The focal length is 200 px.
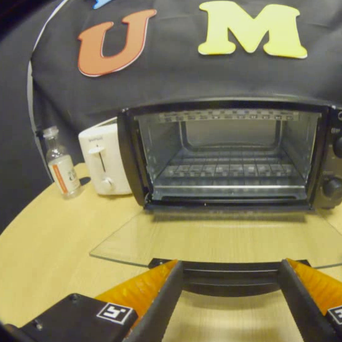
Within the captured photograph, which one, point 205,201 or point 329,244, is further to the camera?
point 205,201

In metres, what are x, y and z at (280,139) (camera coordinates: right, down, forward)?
(0.263, -0.094, 0.432)

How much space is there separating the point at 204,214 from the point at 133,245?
13.8cm

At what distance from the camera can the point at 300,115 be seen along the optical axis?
207 mm

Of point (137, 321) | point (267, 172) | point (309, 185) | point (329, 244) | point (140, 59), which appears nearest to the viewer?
point (137, 321)

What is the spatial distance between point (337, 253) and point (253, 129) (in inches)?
15.73

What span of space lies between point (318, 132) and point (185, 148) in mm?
342

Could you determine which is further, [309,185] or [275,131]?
[275,131]

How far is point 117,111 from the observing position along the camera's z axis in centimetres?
65.4

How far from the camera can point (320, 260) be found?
0.171 meters

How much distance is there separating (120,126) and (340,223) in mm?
389

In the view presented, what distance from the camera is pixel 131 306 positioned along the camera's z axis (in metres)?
0.079

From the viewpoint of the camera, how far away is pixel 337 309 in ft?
0.130

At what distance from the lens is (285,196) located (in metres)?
0.270

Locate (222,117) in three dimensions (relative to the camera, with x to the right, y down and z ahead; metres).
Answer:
(0.065, -0.084, 0.251)

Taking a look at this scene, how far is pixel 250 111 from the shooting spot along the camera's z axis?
0.228m

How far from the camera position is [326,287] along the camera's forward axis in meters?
0.066
